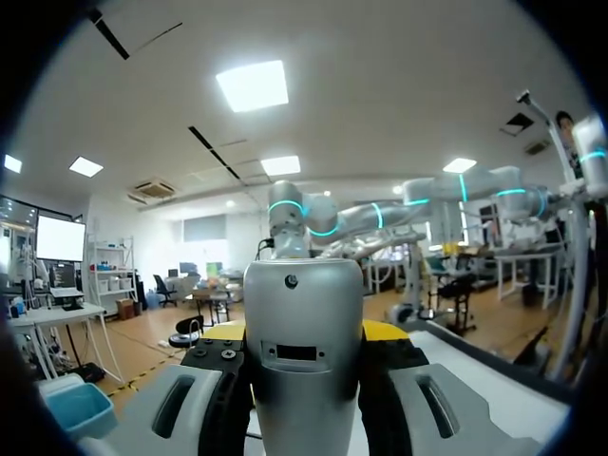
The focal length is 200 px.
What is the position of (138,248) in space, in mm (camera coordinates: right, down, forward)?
(-4110, 324, 3559)

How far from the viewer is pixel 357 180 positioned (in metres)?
4.00

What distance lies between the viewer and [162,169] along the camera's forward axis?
250.7cm

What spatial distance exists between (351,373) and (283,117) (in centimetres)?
242.1

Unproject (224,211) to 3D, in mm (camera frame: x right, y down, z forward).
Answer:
(-2107, -593, 4727)

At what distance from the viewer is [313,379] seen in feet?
0.22

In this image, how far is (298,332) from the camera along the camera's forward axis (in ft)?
0.23

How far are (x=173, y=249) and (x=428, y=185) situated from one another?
5.87 meters

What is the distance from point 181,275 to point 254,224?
239.5cm

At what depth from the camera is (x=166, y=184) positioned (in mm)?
3083

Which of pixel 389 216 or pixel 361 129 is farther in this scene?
pixel 361 129

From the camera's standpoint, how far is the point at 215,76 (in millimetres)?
1206

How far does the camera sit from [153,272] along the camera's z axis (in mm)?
3924

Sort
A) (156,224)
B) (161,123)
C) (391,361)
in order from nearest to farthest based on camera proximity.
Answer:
(391,361)
(161,123)
(156,224)

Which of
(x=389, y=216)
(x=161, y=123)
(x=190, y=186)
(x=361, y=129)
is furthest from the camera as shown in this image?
(x=190, y=186)

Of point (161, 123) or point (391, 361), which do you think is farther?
point (161, 123)

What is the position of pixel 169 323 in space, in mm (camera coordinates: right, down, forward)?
(-2473, 1574, 2696)

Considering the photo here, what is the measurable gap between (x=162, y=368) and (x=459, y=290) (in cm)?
346.0

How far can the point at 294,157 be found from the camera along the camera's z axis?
3.01 metres

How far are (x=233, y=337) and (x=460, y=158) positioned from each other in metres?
4.50

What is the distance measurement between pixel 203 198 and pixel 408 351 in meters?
4.54

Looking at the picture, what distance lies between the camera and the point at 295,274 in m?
0.07

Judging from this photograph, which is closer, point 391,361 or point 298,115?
point 391,361
